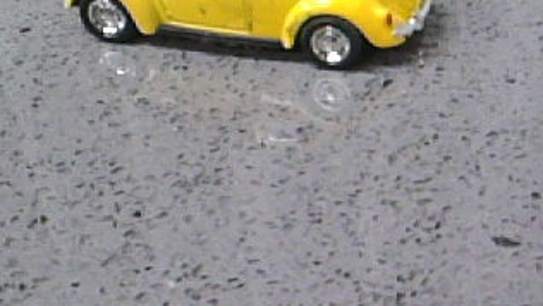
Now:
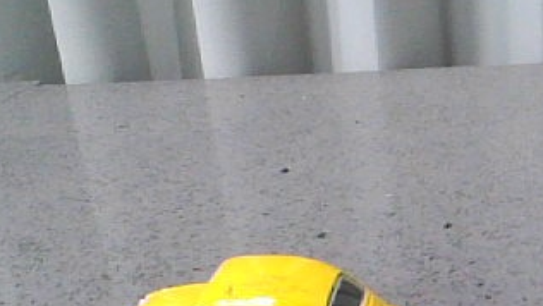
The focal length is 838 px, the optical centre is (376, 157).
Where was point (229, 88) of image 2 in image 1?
out of view
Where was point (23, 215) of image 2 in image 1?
out of view
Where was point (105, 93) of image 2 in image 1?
out of view
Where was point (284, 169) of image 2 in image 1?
out of view
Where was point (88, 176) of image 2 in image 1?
out of view
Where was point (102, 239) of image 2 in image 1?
out of view
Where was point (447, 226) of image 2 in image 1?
out of view
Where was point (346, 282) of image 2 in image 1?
out of view
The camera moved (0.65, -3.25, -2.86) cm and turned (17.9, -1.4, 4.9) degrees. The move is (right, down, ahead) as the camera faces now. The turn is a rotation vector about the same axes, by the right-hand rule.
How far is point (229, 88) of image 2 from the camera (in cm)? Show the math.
Match in image 1: out of view, so can't triangulate
Estimated depth: about 66.1 cm
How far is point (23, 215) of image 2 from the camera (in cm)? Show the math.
Match in image 1: out of view, so can't triangulate
Estimated depth: about 45.2 cm
